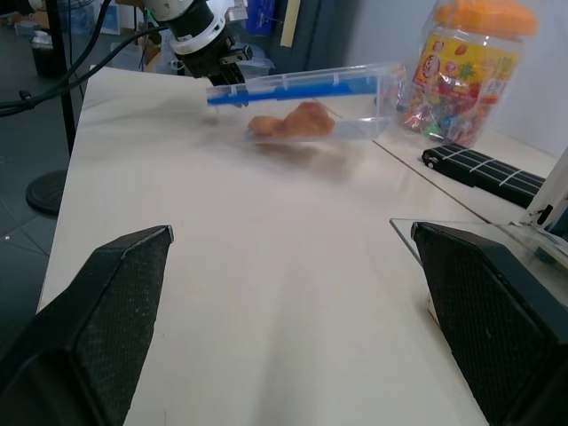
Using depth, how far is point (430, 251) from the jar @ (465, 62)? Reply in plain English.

The jar @ (465, 62) lies at a distance from point (430, 251) of about 53.5 centimeters.

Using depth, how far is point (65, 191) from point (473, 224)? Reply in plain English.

Point (473, 224) lies at a distance from point (65, 191) of about 36.6 centimeters.

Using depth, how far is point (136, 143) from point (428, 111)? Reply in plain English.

Point (428, 111) lies at a distance from point (136, 143) of about 43.6 centimeters.

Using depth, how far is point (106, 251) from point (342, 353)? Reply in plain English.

Point (342, 353) lies at a distance from point (106, 251) of about 15.3 centimeters.

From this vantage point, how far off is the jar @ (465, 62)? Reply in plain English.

The distance from the camera to the jar @ (465, 62) is 51.4 centimeters.

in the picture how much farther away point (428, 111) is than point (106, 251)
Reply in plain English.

Along the optical axis, point (428, 111) is offset behind point (106, 251) by 47.9 centimeters.

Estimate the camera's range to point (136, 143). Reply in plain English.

The z-distance from the camera to point (136, 143) is 37.0 centimeters.

